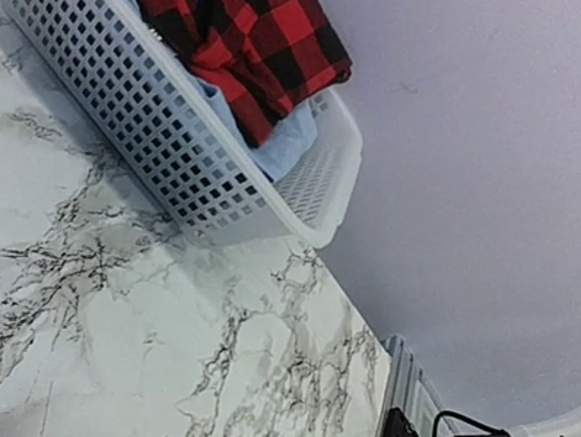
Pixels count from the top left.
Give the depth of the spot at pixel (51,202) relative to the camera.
29.4 cm or so.
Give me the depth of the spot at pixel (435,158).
About 52.2 cm.
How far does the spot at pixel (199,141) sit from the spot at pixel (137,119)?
They're about 5.0 cm apart.
